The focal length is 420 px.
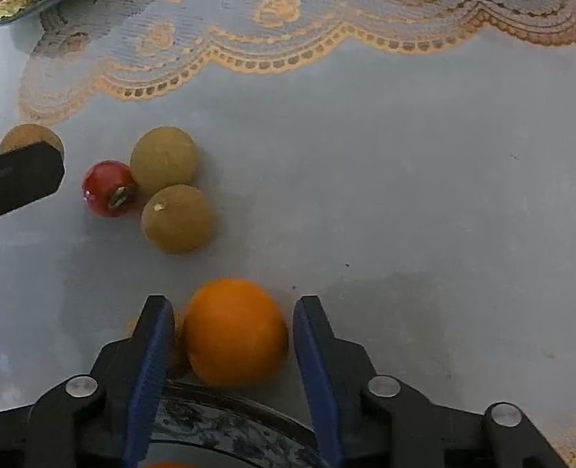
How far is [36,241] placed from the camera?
0.17 metres

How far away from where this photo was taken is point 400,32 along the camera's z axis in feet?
0.48

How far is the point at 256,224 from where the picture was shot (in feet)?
0.48

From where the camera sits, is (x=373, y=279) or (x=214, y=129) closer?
(x=373, y=279)

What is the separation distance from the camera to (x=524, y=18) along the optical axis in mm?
136

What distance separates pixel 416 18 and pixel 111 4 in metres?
0.16

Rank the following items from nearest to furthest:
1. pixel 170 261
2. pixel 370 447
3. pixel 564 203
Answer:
pixel 370 447 < pixel 564 203 < pixel 170 261

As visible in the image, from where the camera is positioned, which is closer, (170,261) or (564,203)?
(564,203)

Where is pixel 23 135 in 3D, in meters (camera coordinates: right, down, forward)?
(-0.094, -0.034, 0.124)

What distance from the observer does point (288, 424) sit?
11.3cm

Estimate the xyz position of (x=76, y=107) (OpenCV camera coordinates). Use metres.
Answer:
(-0.102, -0.061, 0.177)

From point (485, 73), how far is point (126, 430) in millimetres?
158

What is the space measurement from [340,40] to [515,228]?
0.10 metres

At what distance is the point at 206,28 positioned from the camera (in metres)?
0.17

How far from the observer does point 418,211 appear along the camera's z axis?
0.14 m

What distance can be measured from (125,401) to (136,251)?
9.2 cm

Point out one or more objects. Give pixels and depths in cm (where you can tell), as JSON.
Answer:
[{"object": "longan", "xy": [24, 138]}, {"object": "orange", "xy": [235, 332], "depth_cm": 11.1}, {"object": "cherry tomato", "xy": [109, 187], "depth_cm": 14.3}, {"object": "patterned fruit plate", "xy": [302, 450], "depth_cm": 11.5}]

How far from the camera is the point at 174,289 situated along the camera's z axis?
15.0 centimetres
